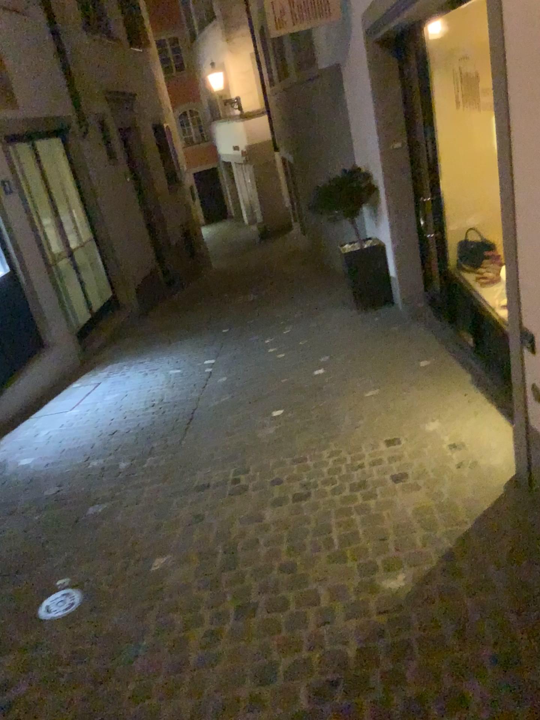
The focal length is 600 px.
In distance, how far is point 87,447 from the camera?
425 centimetres

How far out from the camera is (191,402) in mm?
4793

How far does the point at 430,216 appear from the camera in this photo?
481cm

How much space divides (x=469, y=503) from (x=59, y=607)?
180cm

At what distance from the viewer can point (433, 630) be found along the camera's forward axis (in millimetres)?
1946

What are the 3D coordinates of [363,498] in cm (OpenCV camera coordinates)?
(45, 69, 283)

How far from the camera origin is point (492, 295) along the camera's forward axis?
12.6 ft

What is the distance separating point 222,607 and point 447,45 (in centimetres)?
397

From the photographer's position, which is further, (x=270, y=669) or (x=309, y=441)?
(x=309, y=441)

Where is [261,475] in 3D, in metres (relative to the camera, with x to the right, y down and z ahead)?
(-0.04, 0.68, 3.31)

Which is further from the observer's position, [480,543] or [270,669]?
[480,543]

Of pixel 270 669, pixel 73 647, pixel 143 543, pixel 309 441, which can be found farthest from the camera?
pixel 309 441

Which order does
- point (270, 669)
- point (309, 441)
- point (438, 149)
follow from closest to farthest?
point (270, 669) < point (309, 441) < point (438, 149)

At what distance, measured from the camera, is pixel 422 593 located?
2117mm

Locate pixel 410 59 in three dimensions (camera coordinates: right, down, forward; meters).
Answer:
(1.04, -2.15, 4.39)

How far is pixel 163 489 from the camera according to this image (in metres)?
3.40

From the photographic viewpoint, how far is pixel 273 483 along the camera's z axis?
10.4 feet

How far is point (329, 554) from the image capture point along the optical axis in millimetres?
2471

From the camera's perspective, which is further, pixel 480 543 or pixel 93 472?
pixel 93 472

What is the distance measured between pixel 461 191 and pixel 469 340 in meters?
1.24

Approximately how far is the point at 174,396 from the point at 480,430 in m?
2.61

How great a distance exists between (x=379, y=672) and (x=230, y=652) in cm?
53

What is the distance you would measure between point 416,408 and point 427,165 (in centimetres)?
203
